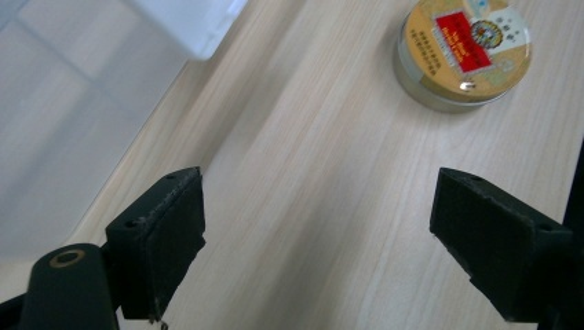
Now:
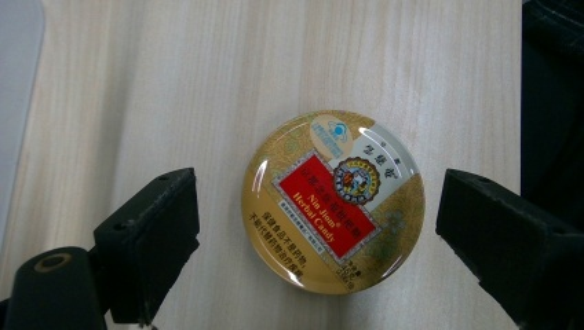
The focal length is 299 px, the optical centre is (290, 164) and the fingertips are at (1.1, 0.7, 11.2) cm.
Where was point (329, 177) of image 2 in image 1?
[468, 27]
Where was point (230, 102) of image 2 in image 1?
out of view
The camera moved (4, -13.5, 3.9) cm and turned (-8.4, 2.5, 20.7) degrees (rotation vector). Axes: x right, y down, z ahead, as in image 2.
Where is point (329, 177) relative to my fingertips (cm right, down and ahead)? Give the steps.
Match in image 1: (468, 27)
Lens distortion: small
Corrected for the turn = (468, 27) rotated by (8.4, -2.5, -20.7) degrees = (396, -84)
Shift in y = -84 - 177 = -261 px
Pixels from centre = -84 - 164 = -248 px
Depth = (focal length * move down - pixels from centre * move ahead) / shift = (299 * (-13.5) - (-248) * 3.9) / (-261) = (-4036.5 - (-967.2)) / (-261) = -3069.3 / (-261) = 11.8 cm
Right of the camera = (x - centre x) * depth / focal length = (329 - 290) * 11.8 / 299 = 1.5 cm
Down from the camera = (y - centre y) * depth / focal length = (177 - 164) * 11.8 / 299 = 0.5 cm
From the fingertips = (right, down, depth) - fingertips = (1.5, 0.5, 11.8) - (1.1, 0.7, 11.2) = (0.4, -0.2, 0.6) cm
Between the fingers? maybe
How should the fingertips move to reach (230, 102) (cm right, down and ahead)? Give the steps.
Match in image 1: out of view, so can't triangulate
Estimated depth ~ 14.2 cm
Right of the camera = (x - centre x) * depth / focal length = (230 - 290) * 14.2 / 299 = -2.8 cm
Down from the camera = (y - centre y) * depth / focal length = (102 - 164) * 14.2 / 299 = -2.9 cm
From the fingertips = (right, down, depth) - fingertips = (-2.8, -2.9, 14.2) - (1.1, 0.7, 11.2) = (-3.9, -3.6, 3.0) cm
Between the fingers? no
